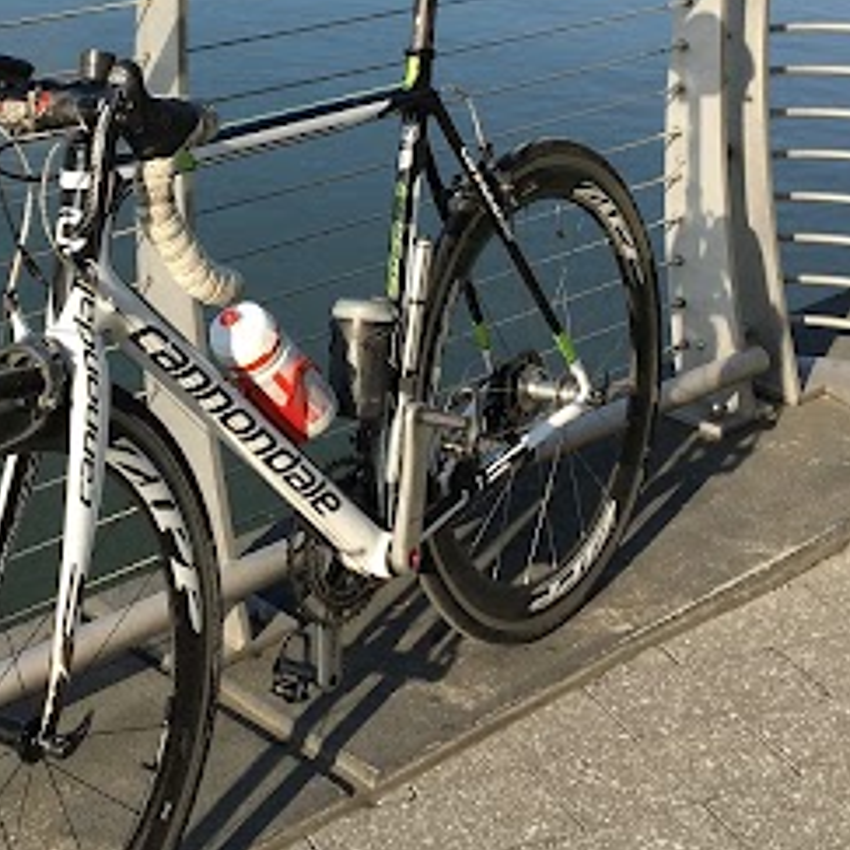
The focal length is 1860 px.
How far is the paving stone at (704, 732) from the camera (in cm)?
280.5
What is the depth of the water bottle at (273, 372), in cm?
242.0
